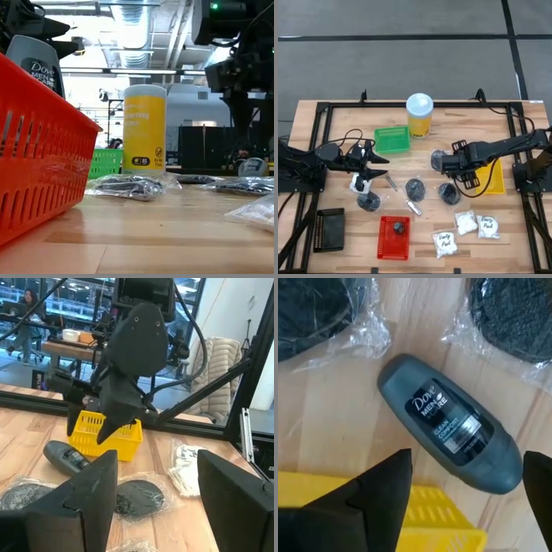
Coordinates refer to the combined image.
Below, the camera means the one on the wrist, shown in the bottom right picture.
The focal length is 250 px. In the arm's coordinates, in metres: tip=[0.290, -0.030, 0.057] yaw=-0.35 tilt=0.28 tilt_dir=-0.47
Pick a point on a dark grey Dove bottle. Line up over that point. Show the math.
Dark grey Dove bottle: pixel (451, 433)
Where the gripper would land: (444, 424)
Error right in the picture ≈ 0.004 m
Error up in the picture ≈ -0.006 m
Picture right, in the arm's axes = (cos(yaw), sin(yaw)) = (cos(-0.35), sin(-0.35)) = (0.939, -0.343)
Picture up, in the arm's axes = (-sin(yaw), cos(yaw)) = (0.343, 0.939)
Move = error right * picture right + error up * picture up = 0.004 * (0.939, -0.343) + (-0.006) * (0.343, 0.939) = (0.002, -0.007) m
Goal = tip + move = (0.290, -0.030) + (0.002, -0.007) = (0.292, -0.037) m
Distance to move = sqrt(0.002^2 + (-0.007)^2) = 0.007 m
Lined up before the move (within 0.02 m)? 0.007 < 0.02, so yes
